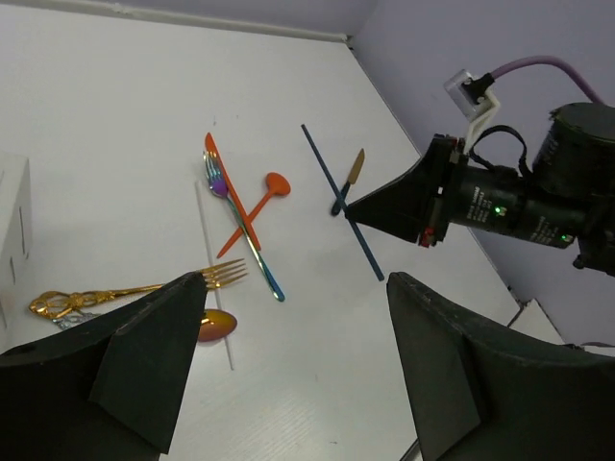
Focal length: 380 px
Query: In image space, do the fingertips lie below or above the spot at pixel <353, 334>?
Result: Above
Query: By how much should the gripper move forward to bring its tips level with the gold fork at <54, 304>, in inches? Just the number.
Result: 3.1
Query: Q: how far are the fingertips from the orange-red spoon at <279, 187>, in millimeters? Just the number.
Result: 395
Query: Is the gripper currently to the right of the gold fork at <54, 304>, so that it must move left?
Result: Yes
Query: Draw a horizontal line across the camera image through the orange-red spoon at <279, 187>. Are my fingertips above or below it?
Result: Below
